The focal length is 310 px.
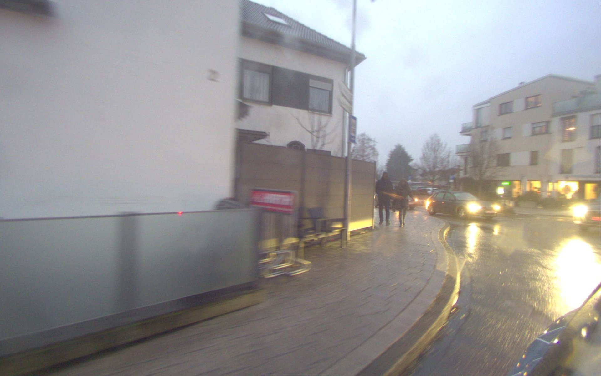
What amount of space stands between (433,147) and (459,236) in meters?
34.6

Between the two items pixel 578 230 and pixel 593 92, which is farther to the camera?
pixel 593 92

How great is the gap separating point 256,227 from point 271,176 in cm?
93

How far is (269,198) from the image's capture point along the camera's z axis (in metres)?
4.89

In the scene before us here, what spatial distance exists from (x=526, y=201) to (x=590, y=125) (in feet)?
33.7

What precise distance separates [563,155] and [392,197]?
3320cm

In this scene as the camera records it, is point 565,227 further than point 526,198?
No

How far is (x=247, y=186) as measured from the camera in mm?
5344

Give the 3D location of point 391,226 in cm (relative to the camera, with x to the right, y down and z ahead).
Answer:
(306, 130, 1003)

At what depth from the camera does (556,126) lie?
109ft

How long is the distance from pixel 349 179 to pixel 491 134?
4107 centimetres

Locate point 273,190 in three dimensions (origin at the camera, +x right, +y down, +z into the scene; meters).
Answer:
(-0.36, 0.09, 4.86)

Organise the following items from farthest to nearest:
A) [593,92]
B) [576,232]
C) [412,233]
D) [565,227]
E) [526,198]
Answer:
[593,92]
[526,198]
[565,227]
[576,232]
[412,233]

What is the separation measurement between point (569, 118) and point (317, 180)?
38.3 metres

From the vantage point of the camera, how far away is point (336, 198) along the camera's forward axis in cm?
761

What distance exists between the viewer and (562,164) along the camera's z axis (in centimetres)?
3248

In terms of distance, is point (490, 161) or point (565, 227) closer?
point (565, 227)

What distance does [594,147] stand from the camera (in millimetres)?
29874

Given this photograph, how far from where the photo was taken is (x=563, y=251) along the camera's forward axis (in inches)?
294

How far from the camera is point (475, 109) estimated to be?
4278 centimetres

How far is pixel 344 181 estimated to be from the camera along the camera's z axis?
7.88m

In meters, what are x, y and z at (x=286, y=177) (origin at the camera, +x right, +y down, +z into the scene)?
(-0.19, -0.14, 6.16)

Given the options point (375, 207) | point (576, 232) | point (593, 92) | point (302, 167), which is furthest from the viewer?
point (593, 92)
